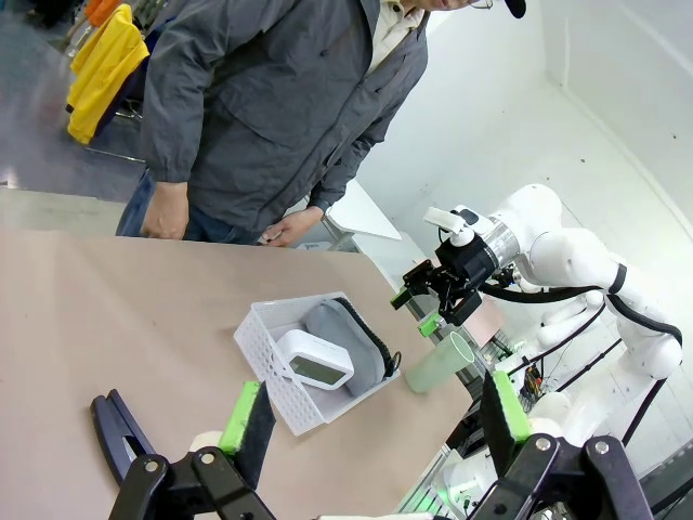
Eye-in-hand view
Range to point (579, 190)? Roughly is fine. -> 11 ft.
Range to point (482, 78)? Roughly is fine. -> 10 ft.
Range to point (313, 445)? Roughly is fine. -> 2 ft.
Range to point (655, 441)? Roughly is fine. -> 10 ft.
